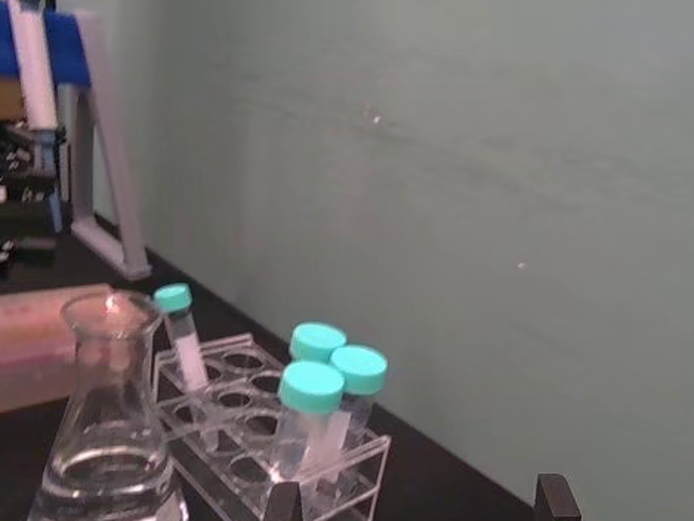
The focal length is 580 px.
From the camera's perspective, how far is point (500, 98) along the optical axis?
799 mm

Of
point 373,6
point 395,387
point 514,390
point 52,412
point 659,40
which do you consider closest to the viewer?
point 52,412

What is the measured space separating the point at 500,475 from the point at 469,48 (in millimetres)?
644

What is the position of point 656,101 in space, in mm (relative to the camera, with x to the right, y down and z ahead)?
(357, -185, 655)

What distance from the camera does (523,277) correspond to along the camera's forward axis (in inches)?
31.81

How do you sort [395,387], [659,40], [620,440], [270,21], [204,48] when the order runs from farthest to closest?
[204,48] > [270,21] > [395,387] > [620,440] > [659,40]

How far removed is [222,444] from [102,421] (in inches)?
5.70

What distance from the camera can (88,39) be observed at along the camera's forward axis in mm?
624

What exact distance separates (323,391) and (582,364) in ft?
1.862

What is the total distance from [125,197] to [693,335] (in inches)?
26.54

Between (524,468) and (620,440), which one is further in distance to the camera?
(524,468)

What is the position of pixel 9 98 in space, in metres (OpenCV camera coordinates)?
(-0.979, -0.469, 1.801)

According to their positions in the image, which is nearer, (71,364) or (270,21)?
(71,364)

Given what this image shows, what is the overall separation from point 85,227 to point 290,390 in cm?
57.6

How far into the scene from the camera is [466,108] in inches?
33.06

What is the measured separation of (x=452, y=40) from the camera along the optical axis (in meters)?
0.845

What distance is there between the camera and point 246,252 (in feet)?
4.210

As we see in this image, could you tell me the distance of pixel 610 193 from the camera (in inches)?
27.79

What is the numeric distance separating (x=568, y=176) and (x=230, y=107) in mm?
753

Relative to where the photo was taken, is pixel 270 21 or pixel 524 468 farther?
pixel 270 21

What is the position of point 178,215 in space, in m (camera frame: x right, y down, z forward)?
(-0.408, -0.108, 1.464)

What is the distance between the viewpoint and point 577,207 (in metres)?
0.738

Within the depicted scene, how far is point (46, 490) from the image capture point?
0.299m
